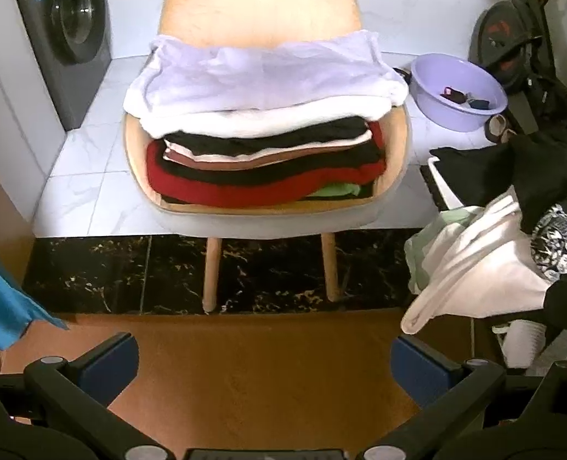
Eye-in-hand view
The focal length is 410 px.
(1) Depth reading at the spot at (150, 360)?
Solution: 104.1 centimetres.
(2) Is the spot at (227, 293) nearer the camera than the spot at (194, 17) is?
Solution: Nope.
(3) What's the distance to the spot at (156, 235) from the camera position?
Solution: 127.6 centimetres.
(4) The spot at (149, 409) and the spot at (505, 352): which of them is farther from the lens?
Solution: The spot at (149, 409).
